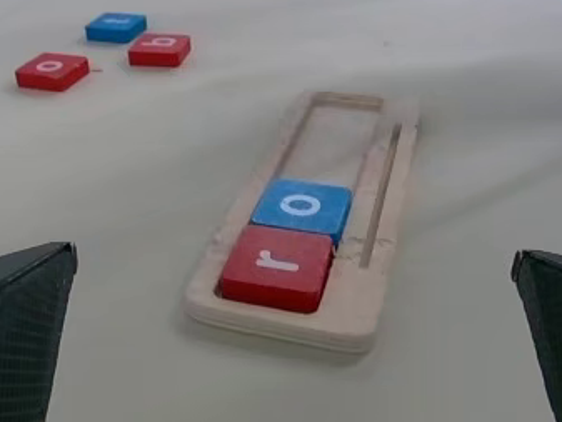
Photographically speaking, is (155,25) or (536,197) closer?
(536,197)

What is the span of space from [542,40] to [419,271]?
0.282 m

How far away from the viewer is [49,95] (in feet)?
1.269

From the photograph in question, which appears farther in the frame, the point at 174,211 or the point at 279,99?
the point at 279,99

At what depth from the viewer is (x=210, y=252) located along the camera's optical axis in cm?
24.6

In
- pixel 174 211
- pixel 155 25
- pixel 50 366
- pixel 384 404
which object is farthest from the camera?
pixel 155 25

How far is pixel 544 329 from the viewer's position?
0.317ft

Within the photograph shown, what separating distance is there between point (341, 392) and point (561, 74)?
0.295 meters

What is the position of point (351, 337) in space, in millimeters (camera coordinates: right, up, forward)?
(22, -41, 211)

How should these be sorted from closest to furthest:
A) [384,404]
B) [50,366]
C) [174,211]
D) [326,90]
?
1. [50,366]
2. [384,404]
3. [174,211]
4. [326,90]

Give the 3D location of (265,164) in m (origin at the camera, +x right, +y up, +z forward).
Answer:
(-0.007, 0.021, 0.305)

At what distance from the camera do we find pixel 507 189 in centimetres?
29.6

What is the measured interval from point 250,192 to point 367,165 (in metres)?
0.059

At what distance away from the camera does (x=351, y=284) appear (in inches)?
9.10

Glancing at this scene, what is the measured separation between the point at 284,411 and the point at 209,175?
0.458 ft

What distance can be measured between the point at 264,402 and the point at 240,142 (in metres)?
0.166

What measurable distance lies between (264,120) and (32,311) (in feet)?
0.921

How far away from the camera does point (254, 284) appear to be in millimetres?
223

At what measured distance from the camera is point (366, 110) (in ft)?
1.173

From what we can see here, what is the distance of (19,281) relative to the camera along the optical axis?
0.078 metres

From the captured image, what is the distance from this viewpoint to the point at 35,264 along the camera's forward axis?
8.6cm

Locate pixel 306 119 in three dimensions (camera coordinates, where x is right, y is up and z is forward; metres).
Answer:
(0.013, 0.048, 0.352)
